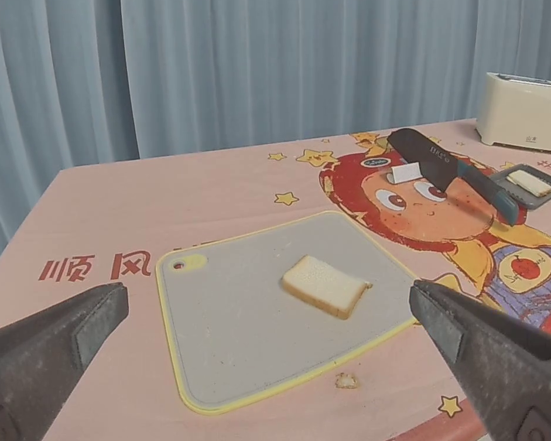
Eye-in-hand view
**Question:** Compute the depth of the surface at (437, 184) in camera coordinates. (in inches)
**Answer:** about 19.0 inches

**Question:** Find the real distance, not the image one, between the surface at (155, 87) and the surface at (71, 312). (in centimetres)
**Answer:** about 105.7 centimetres

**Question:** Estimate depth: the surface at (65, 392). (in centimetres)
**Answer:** about 7.1 centimetres

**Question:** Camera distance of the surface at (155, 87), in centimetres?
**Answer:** about 94.5 centimetres

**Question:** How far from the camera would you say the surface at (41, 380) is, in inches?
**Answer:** about 2.4 inches

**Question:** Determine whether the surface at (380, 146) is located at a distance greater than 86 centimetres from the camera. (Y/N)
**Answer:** N

